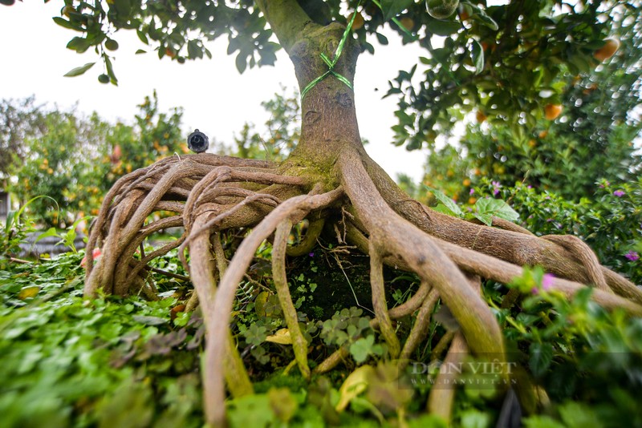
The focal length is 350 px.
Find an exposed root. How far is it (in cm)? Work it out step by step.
Pixel: (286, 297)
Endpoints: (278, 225), (307, 379)
Size in the image = √((307 − 278)² + (379 − 225)²) = 157 px
Physical size ≈ 20.2 cm
Depth = focal length × physical size / size in the image = 350 × 20.2 / 157 = 45.0 cm
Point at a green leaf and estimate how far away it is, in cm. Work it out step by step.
Pixel: (494, 209)
Endpoints: (475, 205), (518, 215)
Size in the image = √((518 − 475)² + (215 − 205)²) = 44 px
Physical size ≈ 8.3 cm
Depth = focal length × physical size / size in the image = 350 × 8.3 / 44 = 66.0 cm
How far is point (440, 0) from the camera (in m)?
0.539
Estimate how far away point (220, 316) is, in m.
0.328
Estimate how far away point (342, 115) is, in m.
0.694
